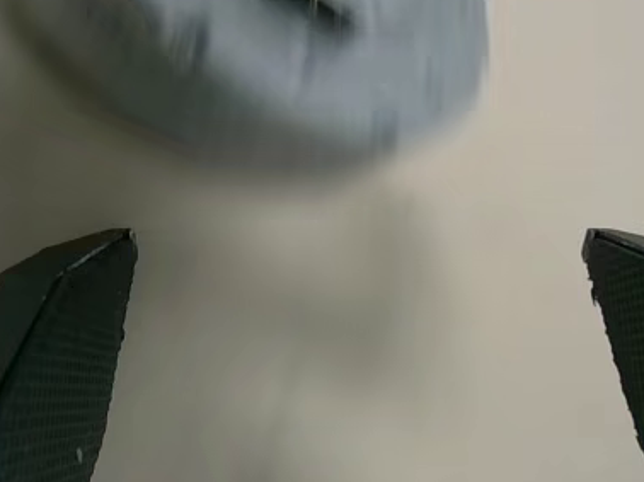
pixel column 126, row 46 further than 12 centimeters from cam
No.

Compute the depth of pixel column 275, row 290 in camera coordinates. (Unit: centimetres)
10.8 centimeters.

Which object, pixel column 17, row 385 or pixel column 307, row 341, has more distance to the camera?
Pixel column 307, row 341.

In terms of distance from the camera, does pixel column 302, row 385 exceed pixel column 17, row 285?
Yes.

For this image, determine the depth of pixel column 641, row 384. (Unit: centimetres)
8.8 centimeters.

